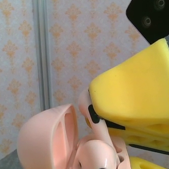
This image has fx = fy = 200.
**Question:** Compute the depth of the pale pink stemmed earbud at pixel (85, 103) in camera coordinates. Measure in m. Answer in JSON.
**Answer:** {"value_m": 0.082}

**Question:** Compute the depth of the matching earbud at pixel (96, 162) in camera coordinates. Measure in m. Answer in JSON.
**Answer:** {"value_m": 0.056}

**Question:** Compute the depth of the spot at pixel (149, 106) in camera coordinates. Measure in m. Answer in JSON.
**Answer:** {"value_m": 0.071}

**Question:** Compute the depth of the spot at pixel (76, 161) in camera coordinates. Measure in m. Answer in JSON.
**Answer:** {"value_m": 0.064}

**Question:** Compute the depth of the spot at pixel (31, 104) in camera coordinates. Measure in m. Answer in JSON.
**Answer:** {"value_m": 0.769}

**Question:** Compute the depth of the spot at pixel (160, 18) in camera coordinates. Measure in m. Answer in JSON.
**Answer:** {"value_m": 0.137}

**Question:** Which one is deeper in the image, the spot at pixel (43, 125) or the spot at pixel (107, 120)? Answer in JSON.
**Answer:** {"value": "spot at pixel (107, 120)"}

